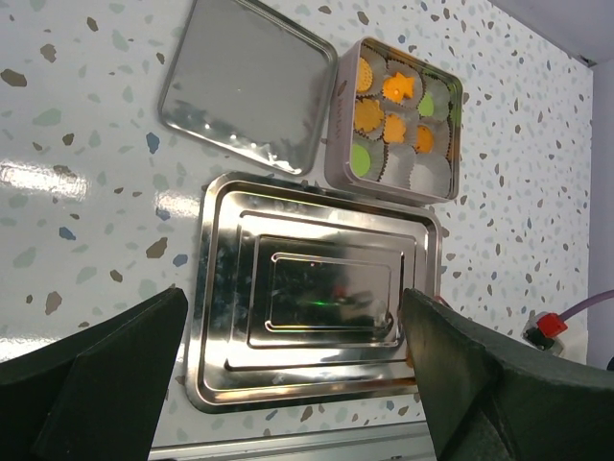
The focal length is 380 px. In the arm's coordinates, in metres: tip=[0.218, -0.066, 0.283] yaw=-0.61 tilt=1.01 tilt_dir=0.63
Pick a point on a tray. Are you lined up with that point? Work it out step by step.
Tray: pixel (305, 269)
Going straight down, the gripper lands at: (183, 276)
Offset right in the image ≈ 0.143 m
Offset up in the image ≈ 0.007 m
Image right, in the arm's axes = (cos(yaw), sin(yaw)) = (cos(-0.61), sin(-0.61)) = (0.820, -0.573)
Image up, in the arm's axes = (-sin(yaw), cos(yaw)) = (0.573, 0.820)
Move = offset right * image right + offset up * image up = 0.143 * (0.820, -0.573) + 0.007 * (0.573, 0.820) = (0.121, -0.076) m
New position = tip + move = (0.218, -0.066) + (0.121, -0.076) = (0.339, -0.142) m
Length of the move = sqrt(0.121^2 + (-0.076)^2) = 0.143 m
Lined up (within 0.02 m)? 0.143 >= 0.02, so no
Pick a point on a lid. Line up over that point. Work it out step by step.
Lid: pixel (250, 82)
Going straight down, the gripper lands at: (183, 276)
Offset right in the image ≈ 0.069 m
Offset up in the image ≈ 0.225 m
Image right, in the arm's axes = (cos(yaw), sin(yaw)) = (cos(-0.61), sin(-0.61)) = (0.820, -0.573)
Image up, in the arm's axes = (-sin(yaw), cos(yaw)) = (0.573, 0.820)
Move = offset right * image right + offset up * image up = 0.069 * (0.820, -0.573) + 0.225 * (0.573, 0.820) = (0.186, 0.145) m
New position = tip + move = (0.218, -0.066) + (0.186, 0.145) = (0.404, 0.079) m
Length of the move = sqrt(0.186^2 + 0.145^2) = 0.236 m
Lined up before the move (within 0.02 m)? 0.236 >= 0.02, so no
